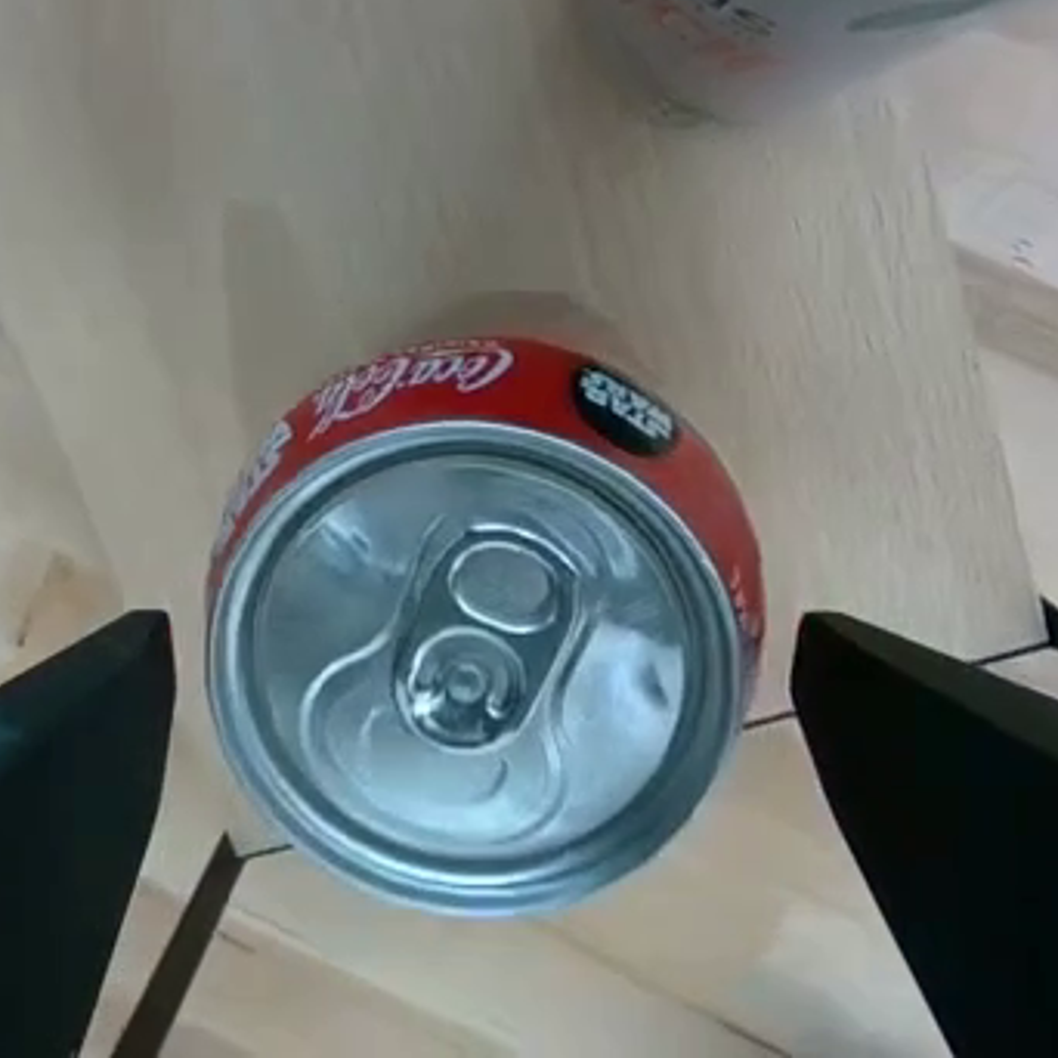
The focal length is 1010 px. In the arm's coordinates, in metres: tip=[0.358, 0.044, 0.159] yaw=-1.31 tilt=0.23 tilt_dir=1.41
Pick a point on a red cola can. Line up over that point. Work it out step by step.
Red cola can: at (484, 641)
Spot straight below the gripper: (512, 666)
Offset right in the image ≈ -0.002 m
Offset up in the image ≈ 0.006 m
Image right, in the arm's axes = (cos(yaw), sin(yaw)) = (cos(-1.31), sin(-1.31)) = (0.258, -0.966)
Image up, in the arm's axes = (-sin(yaw), cos(yaw)) = (0.966, 0.258)
Move = offset right × image right + offset up × image up = -0.002 × (0.258, -0.966) + 0.006 × (0.966, 0.258) = (0.005, 0.003) m
Target = tip + move = (0.358, 0.044) + (0.005, 0.003) = (0.363, 0.047) m
Distance to move = √(0.005² + 0.003²) = 0.006 m
Already lined up (within 0.02 m)? 0.006 < 0.02, so yes
